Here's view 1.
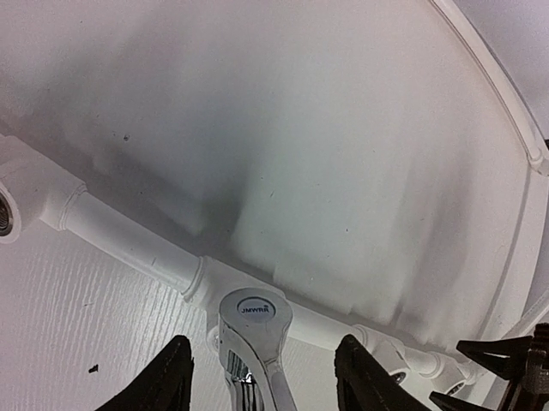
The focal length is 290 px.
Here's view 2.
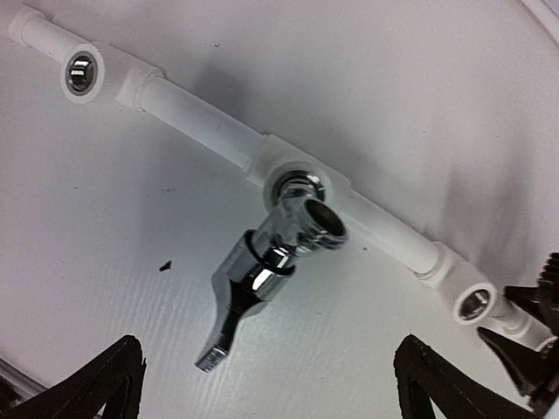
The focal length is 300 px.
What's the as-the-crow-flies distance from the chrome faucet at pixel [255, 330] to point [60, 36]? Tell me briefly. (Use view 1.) Somewhere around 0.220 metres.
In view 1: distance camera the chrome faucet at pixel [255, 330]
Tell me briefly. About 0.096 metres.
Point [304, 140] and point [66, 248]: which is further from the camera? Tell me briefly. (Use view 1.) It's point [304, 140].
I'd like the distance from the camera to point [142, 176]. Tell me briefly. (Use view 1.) It's roughly 0.176 metres from the lens.
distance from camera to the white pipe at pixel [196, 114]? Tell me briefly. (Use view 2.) The camera is 0.176 metres from the white pipe at pixel [196, 114].
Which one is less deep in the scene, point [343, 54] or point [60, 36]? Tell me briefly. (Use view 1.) point [60, 36]
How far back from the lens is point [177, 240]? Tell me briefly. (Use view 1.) Around 0.186 metres.
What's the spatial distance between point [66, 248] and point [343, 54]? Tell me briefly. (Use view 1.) 0.263 metres
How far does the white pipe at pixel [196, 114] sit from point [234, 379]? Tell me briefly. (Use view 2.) 0.193 metres or so.
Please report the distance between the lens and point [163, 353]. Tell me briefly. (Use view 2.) Its depth is about 0.196 metres.
